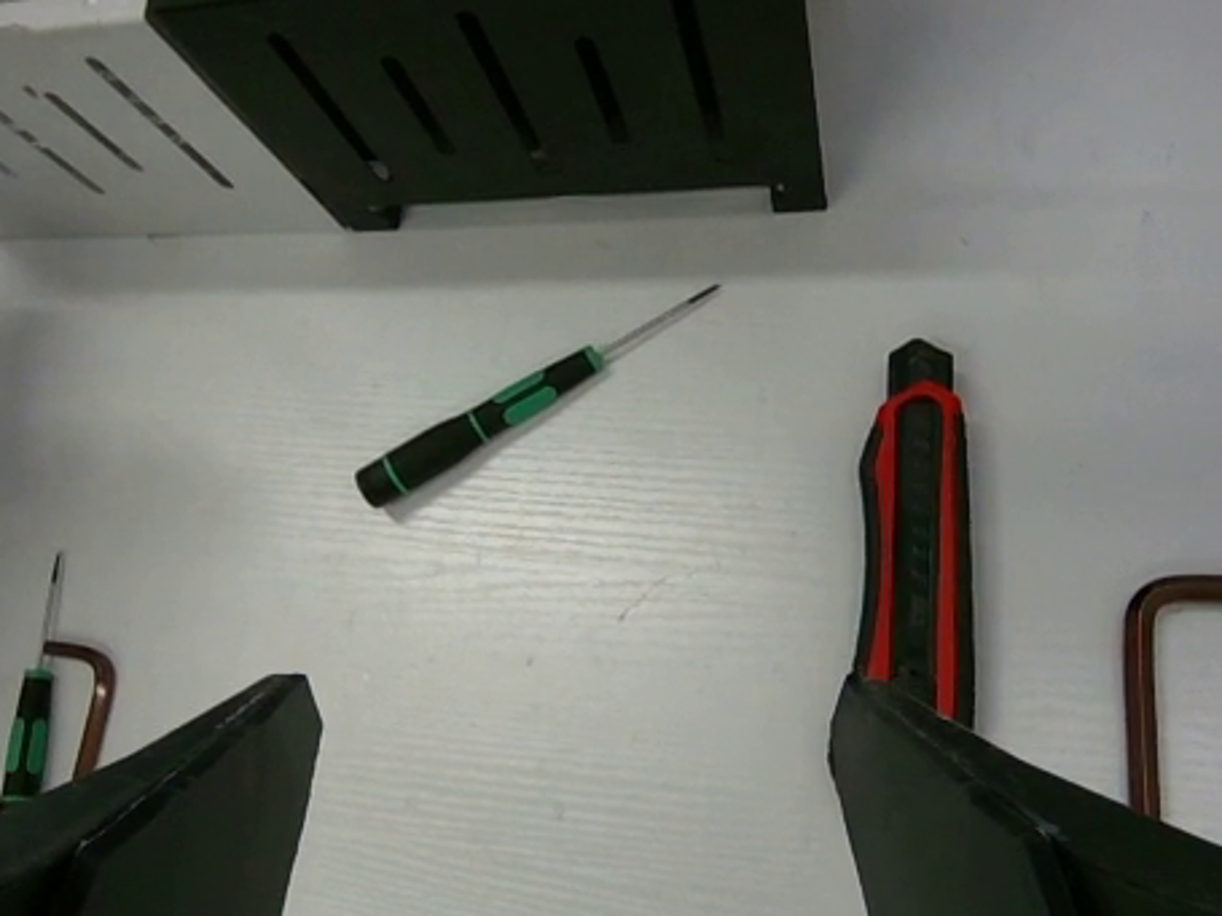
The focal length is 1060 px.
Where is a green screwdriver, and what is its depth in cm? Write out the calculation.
Pixel: (444, 447)
Edge pixels: (364, 492), (718, 289)
Size in the image = √((718 − 364)² + (492 − 289)²) = 408 px
Physical size ≈ 14.5 cm
Distance = focal length × physical size ÷ size in the image = 1060 × 14.5 ÷ 408 = 37.7 cm
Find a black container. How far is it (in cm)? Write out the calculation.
Pixel: (449, 57)
Edge pixels: (194, 69), (809, 69)
Size in the image = 809 − 194 = 615 px
Physical size ≈ 19.0 cm
Distance = focal length × physical size ÷ size in the image = 1060 × 19.0 ÷ 615 = 32.7 cm
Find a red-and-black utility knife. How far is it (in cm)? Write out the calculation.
Pixel: (914, 635)
Edge pixels: (866, 533), (968, 533)
Size in the image = 968 − 866 = 102 px
Physical size ≈ 3.0 cm
Distance = focal length × physical size ÷ size in the image = 1060 × 3.0 ÷ 102 = 31.2 cm
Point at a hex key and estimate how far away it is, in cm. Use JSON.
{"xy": [1217, 589], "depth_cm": 30.2}
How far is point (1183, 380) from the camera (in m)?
0.323
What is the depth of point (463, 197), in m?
0.391
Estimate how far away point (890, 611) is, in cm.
31.6
